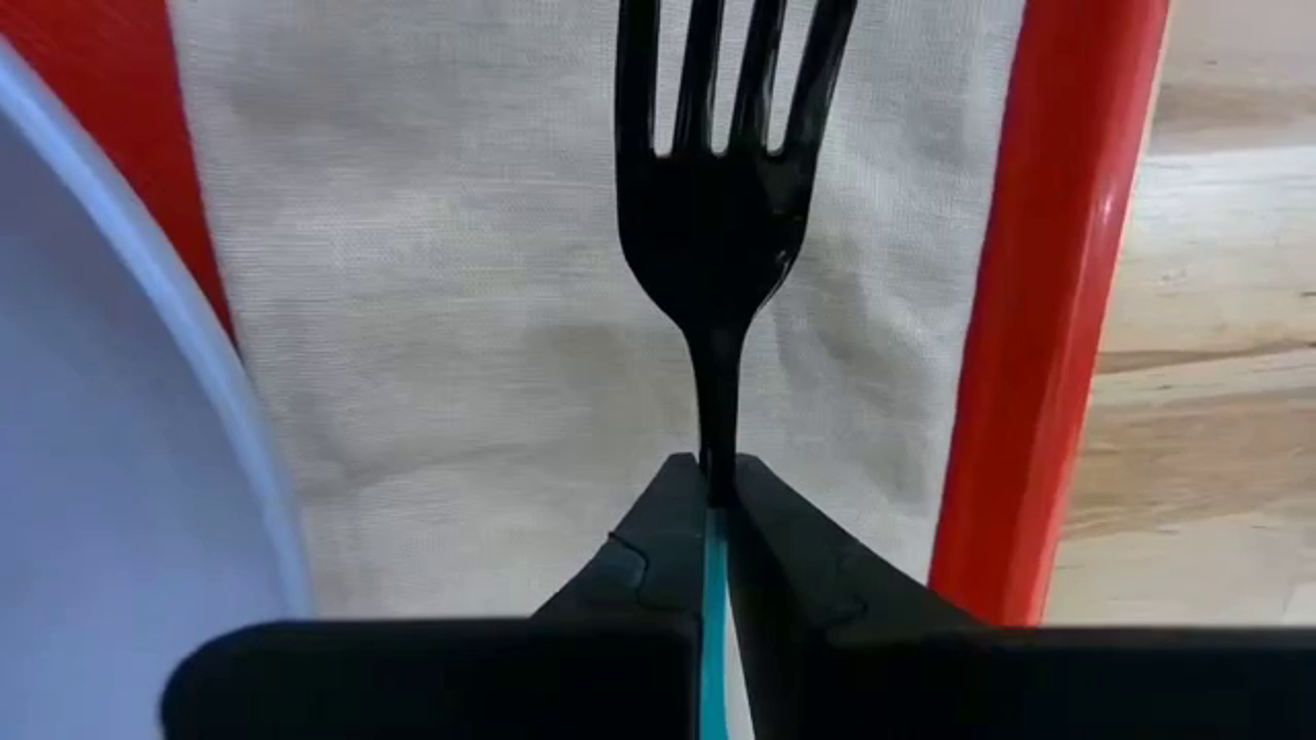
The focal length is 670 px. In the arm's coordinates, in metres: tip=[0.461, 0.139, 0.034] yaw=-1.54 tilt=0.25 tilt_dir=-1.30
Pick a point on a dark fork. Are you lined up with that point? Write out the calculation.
Dark fork: at (710, 206)
Spot straight below the gripper: (693, 448)
Error right in the image ~ -0.004 m
Error up in the image ~ 0.046 m
Image right, in the arm's axes = (cos(yaw), sin(yaw)) = (cos(-1.54), sin(-1.54)) = (0.031, -1.000)
Image up, in the arm's axes = (-sin(yaw), cos(yaw)) = (1.000, 0.031)
Move = error right * image right + error up * image up = -0.004 * (0.031, -1.000) + 0.046 * (1.000, 0.031) = (0.046, 0.005) m
New position = tip + move = (0.461, 0.139) + (0.046, 0.005) = (0.507, 0.144) m
Distance to move = sqrt(0.046**2 + 0.005**2) = 0.046 m
Lined up (within 0.02 m)? 0.046 >= 0.02, so no
